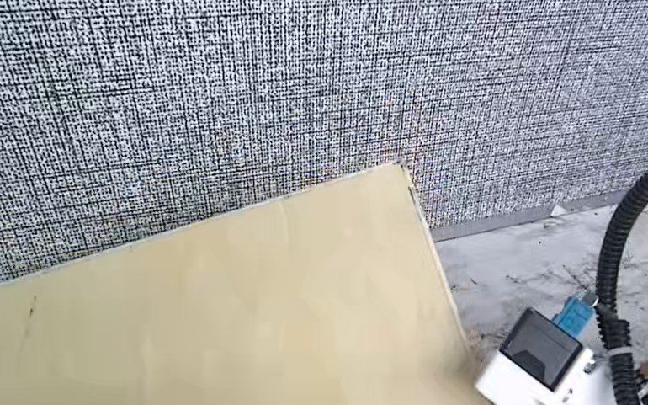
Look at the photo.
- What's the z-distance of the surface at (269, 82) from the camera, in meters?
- I'd say 0.520 meters.
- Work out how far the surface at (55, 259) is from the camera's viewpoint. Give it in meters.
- About 0.546 meters.
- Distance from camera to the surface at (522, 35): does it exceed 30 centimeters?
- yes
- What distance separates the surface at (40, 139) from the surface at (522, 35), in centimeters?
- ~44.8 centimeters
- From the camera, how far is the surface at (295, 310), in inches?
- Around 12.5 inches.
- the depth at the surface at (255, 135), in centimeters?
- Maybe 54.3 centimeters.
